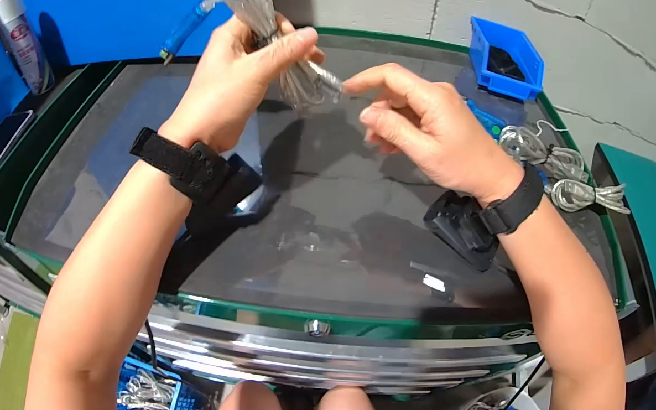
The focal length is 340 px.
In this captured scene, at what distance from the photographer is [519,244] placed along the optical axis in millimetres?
226

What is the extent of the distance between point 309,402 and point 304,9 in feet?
2.90

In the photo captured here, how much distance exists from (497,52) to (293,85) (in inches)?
16.43

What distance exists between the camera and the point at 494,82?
436 mm

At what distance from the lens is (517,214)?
0.22m

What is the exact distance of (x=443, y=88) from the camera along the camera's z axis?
0.22m

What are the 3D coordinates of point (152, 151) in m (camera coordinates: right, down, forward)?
(-0.113, -0.034, 0.196)

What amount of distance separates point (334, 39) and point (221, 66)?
37.2cm

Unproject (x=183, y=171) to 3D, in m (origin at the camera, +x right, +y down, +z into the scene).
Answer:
(-0.090, -0.021, 0.200)

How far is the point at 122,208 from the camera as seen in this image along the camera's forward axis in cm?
19.2

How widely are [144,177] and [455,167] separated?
211 mm

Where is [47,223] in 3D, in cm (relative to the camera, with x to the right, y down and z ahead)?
(-28.7, 2.4, 26.2)

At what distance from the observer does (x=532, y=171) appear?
22.7 centimetres

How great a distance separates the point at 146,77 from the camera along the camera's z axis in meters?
0.44

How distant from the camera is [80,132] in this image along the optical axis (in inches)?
13.76

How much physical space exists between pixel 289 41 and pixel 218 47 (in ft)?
0.16

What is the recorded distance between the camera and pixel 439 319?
0.25 meters
